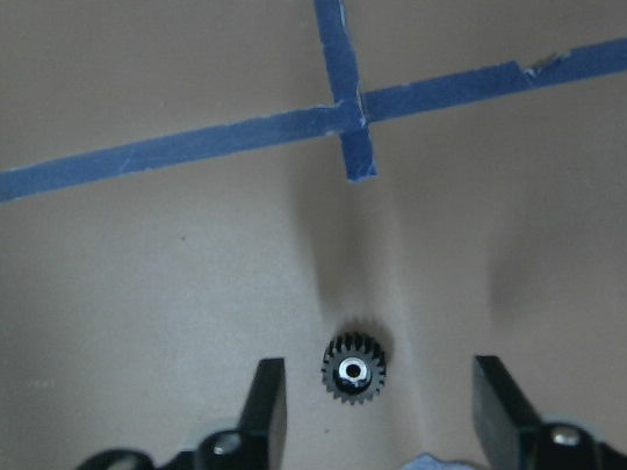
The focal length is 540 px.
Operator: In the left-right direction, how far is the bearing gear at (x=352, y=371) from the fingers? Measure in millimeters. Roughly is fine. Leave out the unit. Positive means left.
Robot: 7
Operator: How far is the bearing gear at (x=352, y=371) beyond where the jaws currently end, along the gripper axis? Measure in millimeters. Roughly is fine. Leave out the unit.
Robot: 23
